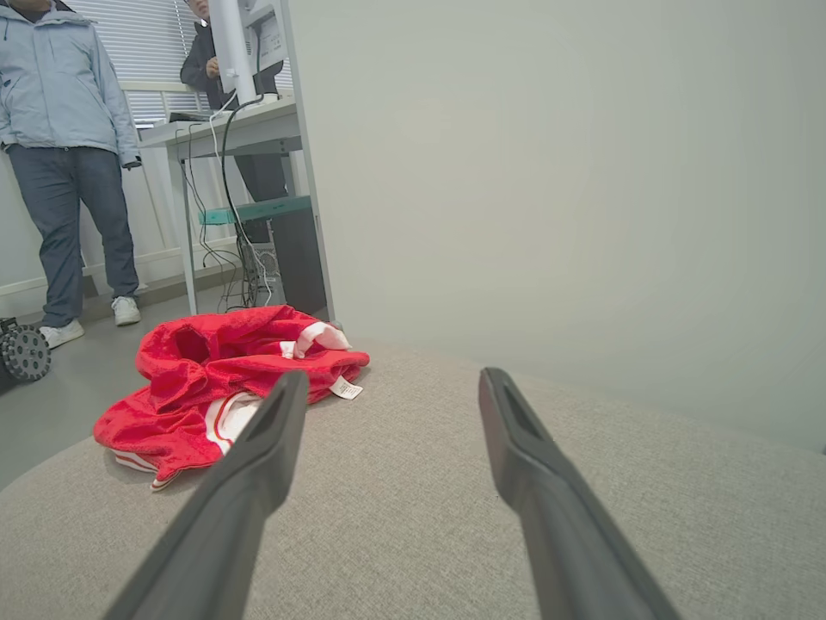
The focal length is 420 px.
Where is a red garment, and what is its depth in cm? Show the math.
Location: (213, 356)
Endpoints: (102, 444), (314, 318)
Apparent size = sqrt((314 - 102)^2 + (444 - 318)^2) = 247 px
True size ≈ 23.3 cm
Distance from the camera = focal length * true size / apparent size = 420 * 23.3 / 247 = 39.6 cm
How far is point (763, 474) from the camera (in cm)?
28.9
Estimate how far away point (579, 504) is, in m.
0.067
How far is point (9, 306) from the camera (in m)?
2.137
